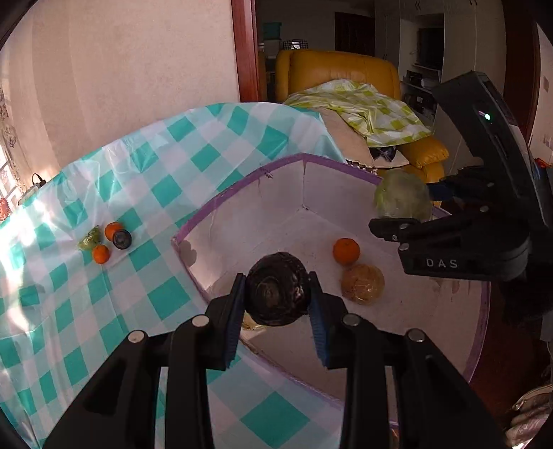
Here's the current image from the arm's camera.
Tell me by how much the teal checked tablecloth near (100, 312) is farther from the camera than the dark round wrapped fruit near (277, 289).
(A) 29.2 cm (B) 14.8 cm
B
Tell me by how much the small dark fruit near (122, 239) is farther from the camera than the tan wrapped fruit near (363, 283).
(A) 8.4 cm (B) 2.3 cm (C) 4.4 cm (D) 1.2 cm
A
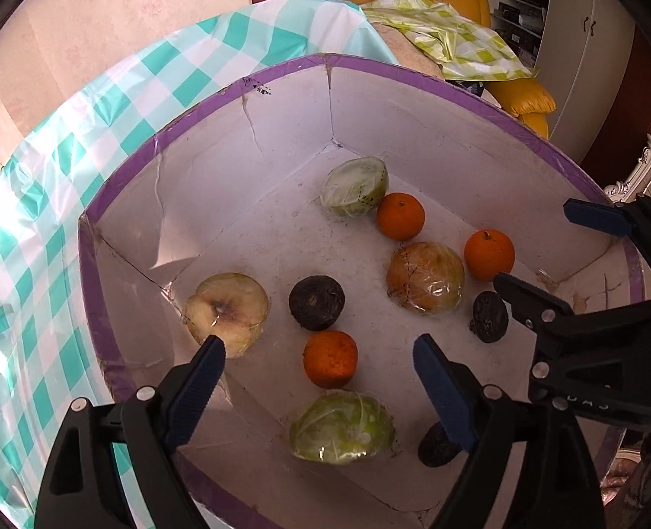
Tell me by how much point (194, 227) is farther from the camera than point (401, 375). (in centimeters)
3.4 cm
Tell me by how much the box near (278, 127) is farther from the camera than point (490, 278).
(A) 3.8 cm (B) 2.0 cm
A
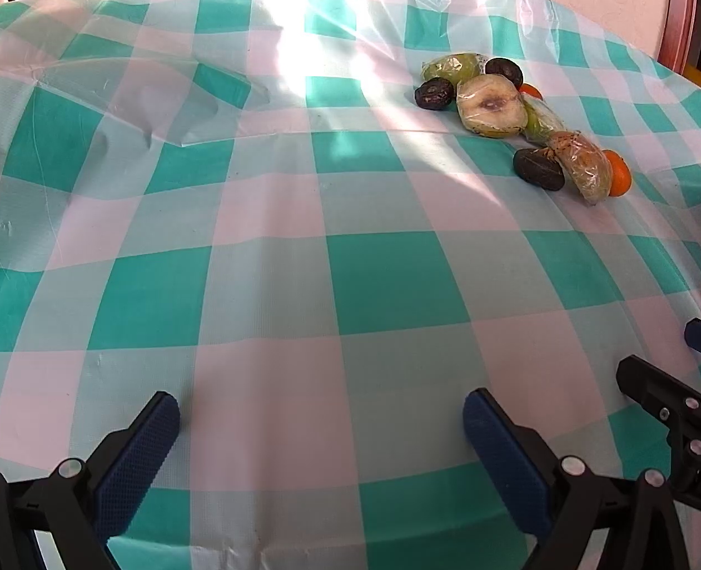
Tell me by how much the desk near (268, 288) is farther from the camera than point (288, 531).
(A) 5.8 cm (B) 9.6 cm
A
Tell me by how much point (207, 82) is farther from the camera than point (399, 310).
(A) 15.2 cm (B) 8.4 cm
B
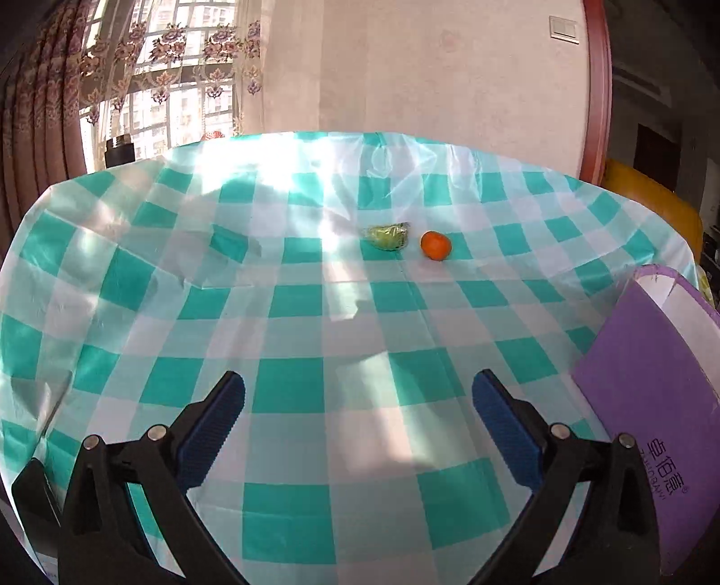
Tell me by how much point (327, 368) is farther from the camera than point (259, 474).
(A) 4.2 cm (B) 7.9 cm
B
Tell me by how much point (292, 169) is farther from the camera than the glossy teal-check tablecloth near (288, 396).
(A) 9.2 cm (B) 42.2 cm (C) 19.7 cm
C
